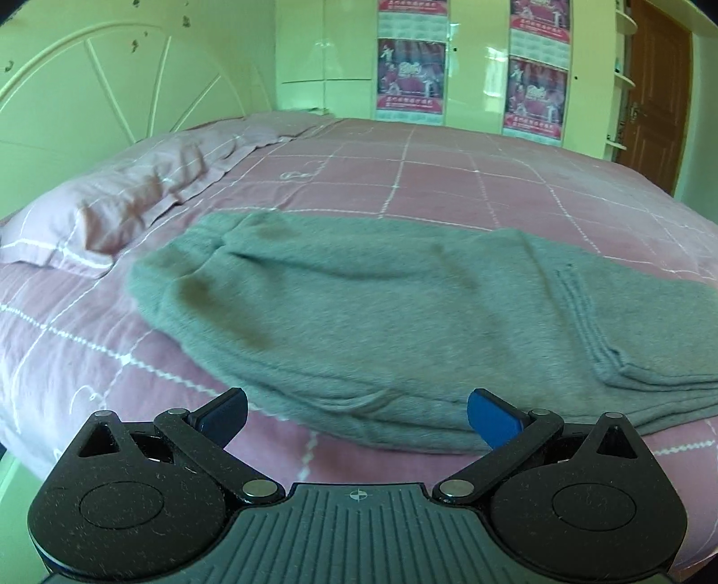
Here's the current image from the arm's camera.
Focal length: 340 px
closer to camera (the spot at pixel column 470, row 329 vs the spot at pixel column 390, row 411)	the spot at pixel column 390, row 411
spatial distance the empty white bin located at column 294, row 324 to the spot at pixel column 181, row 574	not in frame
